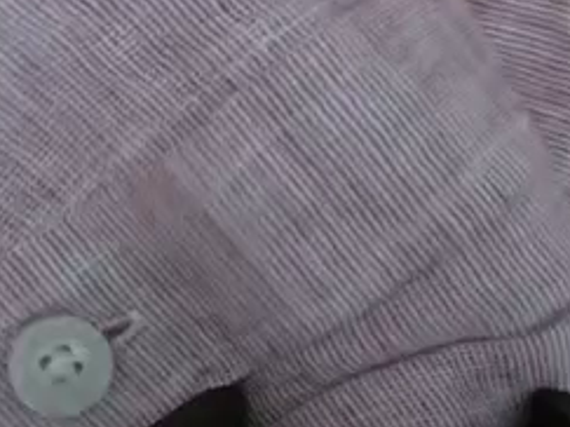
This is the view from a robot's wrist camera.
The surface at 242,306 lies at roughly 10 cm from the camera.
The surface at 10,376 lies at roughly 11 cm from the camera.
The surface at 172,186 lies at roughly 11 cm from the camera.
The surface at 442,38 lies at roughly 11 cm from the camera.
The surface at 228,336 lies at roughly 11 cm from the camera.
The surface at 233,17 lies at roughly 11 cm from the camera.
